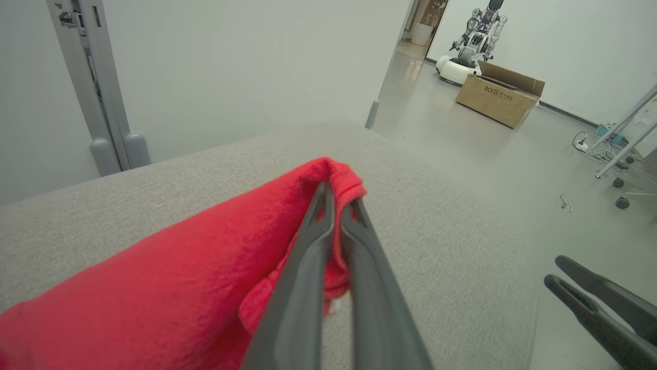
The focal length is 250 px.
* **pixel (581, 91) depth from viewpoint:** 2.69 metres
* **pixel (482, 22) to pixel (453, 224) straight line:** 3.65 metres
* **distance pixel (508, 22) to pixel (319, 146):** 3.82 metres
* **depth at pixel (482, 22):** 2.97 metres
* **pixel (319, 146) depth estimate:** 0.46 metres
